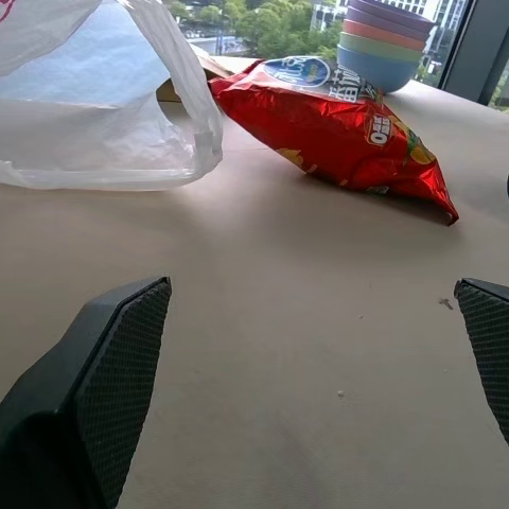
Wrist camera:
From the image, the width of the red snack packet @ (308, 108) is estimated at 7.7 centimeters.
The physical length of the red snack packet @ (308, 108) comes to roughly 19.0 centimeters.
